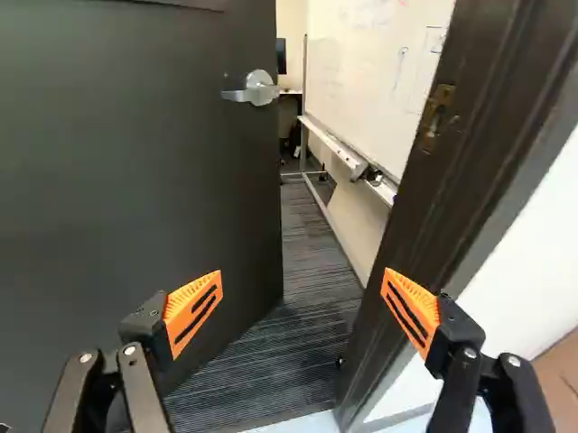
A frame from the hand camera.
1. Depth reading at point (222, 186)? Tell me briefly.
The z-distance from the camera to point (222, 186) is 62.5 centimetres.
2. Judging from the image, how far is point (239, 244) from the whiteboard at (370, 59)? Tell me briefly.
The estimated distance from the whiteboard at (370, 59) to point (239, 244) is 92.0 centimetres.
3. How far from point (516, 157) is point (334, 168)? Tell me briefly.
distance from point (334, 168) to point (516, 157) is roughly 209.8 centimetres
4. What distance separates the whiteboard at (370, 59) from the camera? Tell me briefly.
Seen from the camera, the whiteboard at (370, 59) lies at a depth of 88.0 centimetres.
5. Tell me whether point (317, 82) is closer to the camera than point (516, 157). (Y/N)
N.
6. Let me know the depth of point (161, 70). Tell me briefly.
Point (161, 70) is at a depth of 41.3 centimetres.
